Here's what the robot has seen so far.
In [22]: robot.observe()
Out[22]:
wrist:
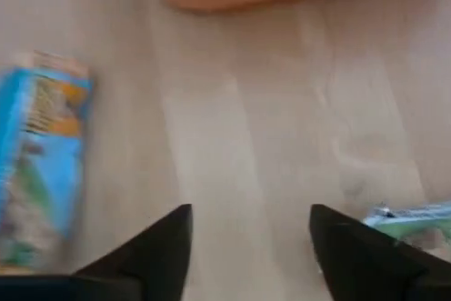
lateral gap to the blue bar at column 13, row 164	4.7 in to the left
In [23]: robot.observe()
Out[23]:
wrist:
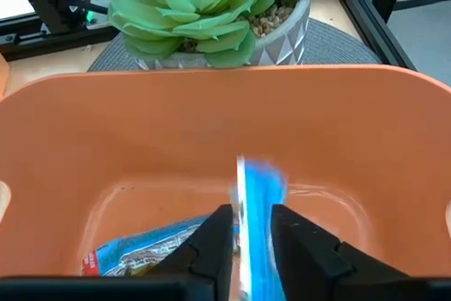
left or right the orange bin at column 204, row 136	left
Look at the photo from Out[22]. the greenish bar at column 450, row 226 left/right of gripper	right
